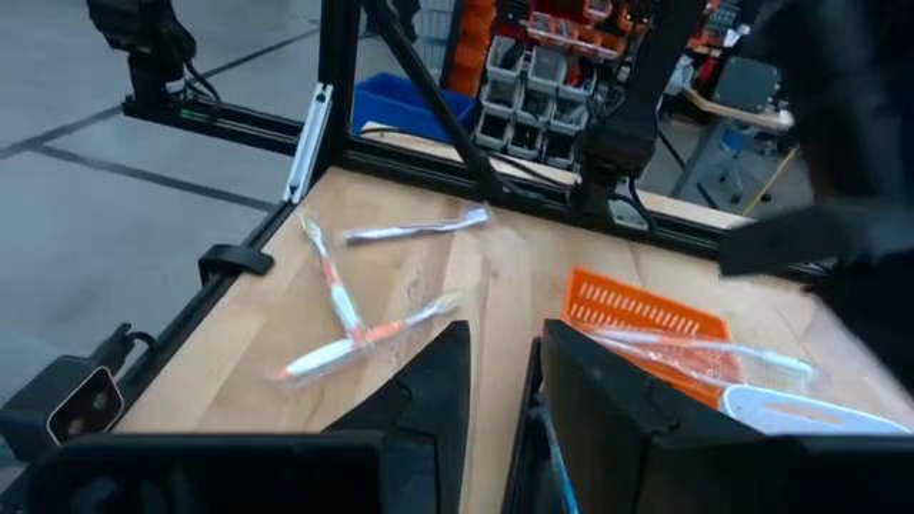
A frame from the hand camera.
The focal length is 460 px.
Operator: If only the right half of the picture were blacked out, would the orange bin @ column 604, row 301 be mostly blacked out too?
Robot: yes
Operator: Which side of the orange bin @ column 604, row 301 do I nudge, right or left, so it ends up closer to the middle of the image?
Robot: right
